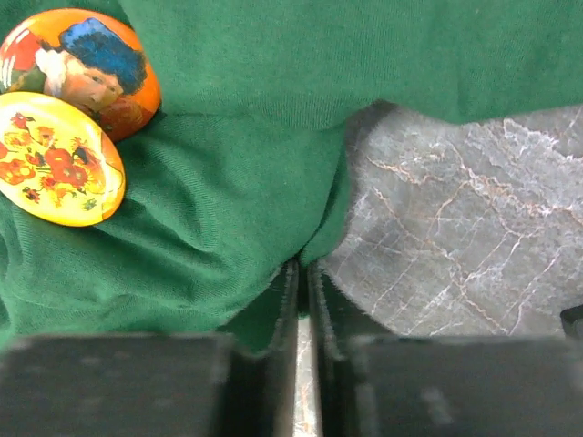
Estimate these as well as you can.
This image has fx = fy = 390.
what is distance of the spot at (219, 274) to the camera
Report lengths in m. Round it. 0.13 m
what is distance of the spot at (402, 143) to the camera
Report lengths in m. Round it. 0.14 m
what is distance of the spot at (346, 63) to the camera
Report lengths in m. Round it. 0.11 m
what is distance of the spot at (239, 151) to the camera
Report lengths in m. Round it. 0.13 m
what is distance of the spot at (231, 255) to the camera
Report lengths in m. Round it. 0.13 m
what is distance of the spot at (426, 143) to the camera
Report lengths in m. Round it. 0.14 m
